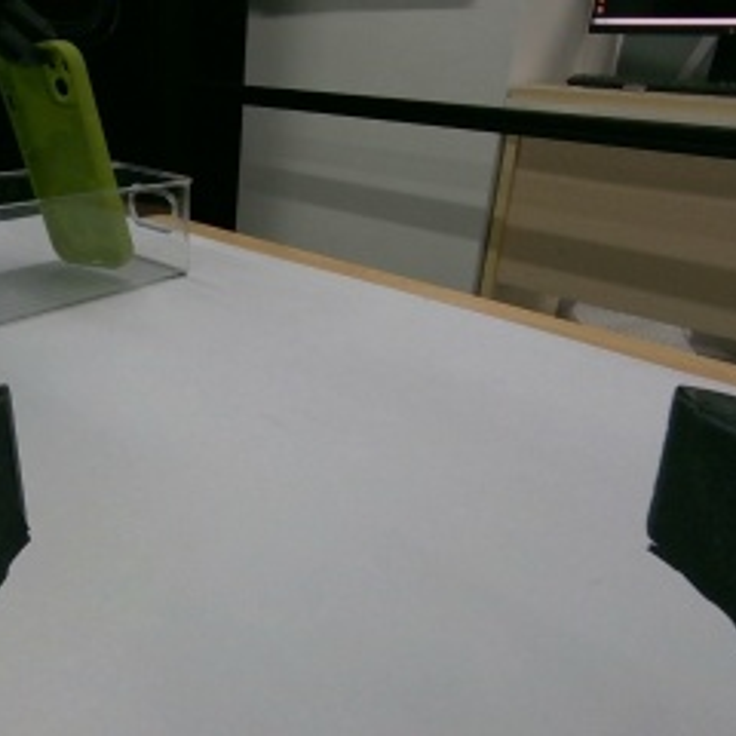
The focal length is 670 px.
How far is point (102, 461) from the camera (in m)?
0.28
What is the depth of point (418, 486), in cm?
27.7
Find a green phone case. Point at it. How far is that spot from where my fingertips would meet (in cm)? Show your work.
Where the fingertips would meet: pixel (326, 418), depth: about 11.2 cm
Green phone case: pixel (47, 93), depth: about 44.0 cm
Ahead = object depth - fingertip depth = 44.0 - 11.2 = 32.8 cm
Right of the fingertips: about -15.9 cm
Down from the fingertips: about -19.2 cm
Total distance = sqrt(ahead^2 + right^2 + down^2) = sqrt(32.8^2 + (-15.9)^2 + (-19.2)^2) = 41.2 cm
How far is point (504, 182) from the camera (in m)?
1.46
